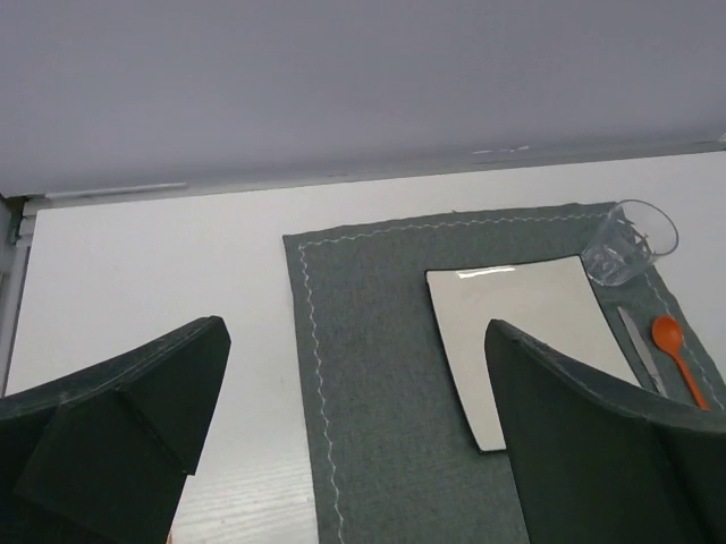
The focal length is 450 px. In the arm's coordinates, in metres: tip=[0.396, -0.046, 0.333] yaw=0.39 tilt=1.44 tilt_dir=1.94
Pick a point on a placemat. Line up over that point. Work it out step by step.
Placemat: at (402, 475)
Going straight down, the gripper lands at: (321, 468)
Error right in the picture ~ 0.078 m
Error up in the picture ~ -0.004 m
Picture right, in the arm's axes = (cos(yaw), sin(yaw)) = (cos(0.39), sin(0.39)) = (0.925, 0.380)
Picture up, in the arm's axes = (-sin(yaw), cos(yaw)) = (-0.380, 0.925)
Move = error right * picture right + error up * picture up = 0.078 * (0.925, 0.380) + (-0.004) * (-0.380, 0.925) = (0.074, 0.026) m
Goal = tip + move = (0.396, -0.046) + (0.074, 0.026) = (0.470, -0.020) m
Distance to move = sqrt(0.074**2 + 0.026**2) = 0.078 m
Lined up already (within 0.02 m)? 0.078 >= 0.02, so no
